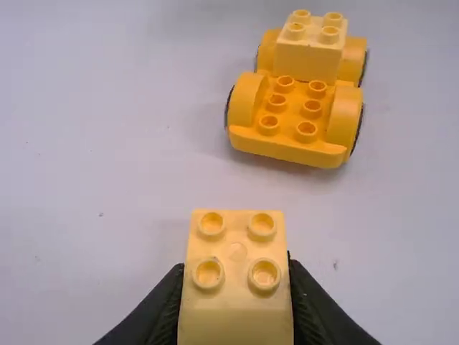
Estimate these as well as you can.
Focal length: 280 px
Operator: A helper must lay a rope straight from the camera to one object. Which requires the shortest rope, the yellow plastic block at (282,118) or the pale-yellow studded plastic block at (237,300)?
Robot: the pale-yellow studded plastic block
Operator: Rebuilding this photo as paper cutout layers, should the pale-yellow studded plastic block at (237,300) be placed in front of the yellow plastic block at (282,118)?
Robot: yes
